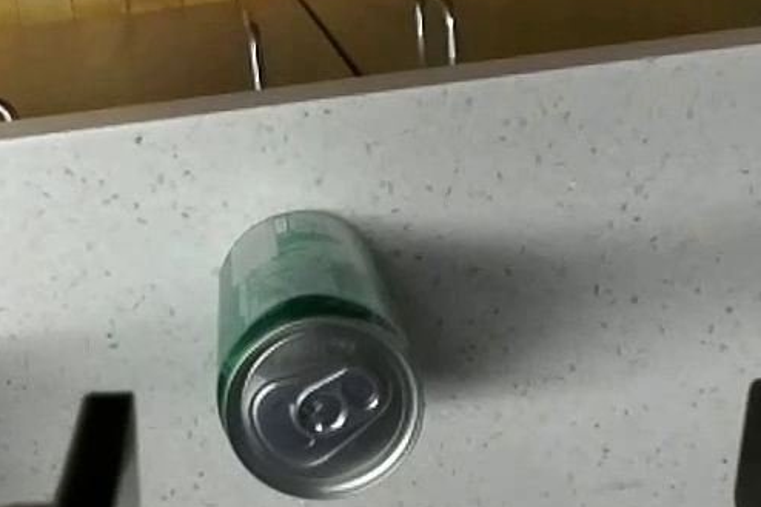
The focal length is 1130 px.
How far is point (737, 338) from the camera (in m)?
0.41
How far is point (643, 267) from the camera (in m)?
0.40
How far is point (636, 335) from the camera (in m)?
0.41
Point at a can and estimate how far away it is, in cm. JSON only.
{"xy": [318, 379], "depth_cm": 29.5}
